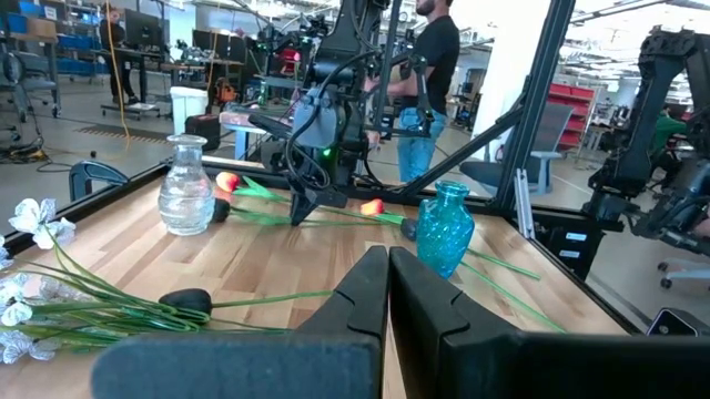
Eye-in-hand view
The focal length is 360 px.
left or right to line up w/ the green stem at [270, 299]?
Left.
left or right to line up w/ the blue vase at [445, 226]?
Right.
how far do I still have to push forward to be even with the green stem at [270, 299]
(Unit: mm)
About 238 mm.
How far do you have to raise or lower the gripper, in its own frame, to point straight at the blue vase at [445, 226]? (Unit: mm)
Down 125 mm.
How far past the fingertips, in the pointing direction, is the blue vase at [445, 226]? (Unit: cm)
About 31.5 cm.
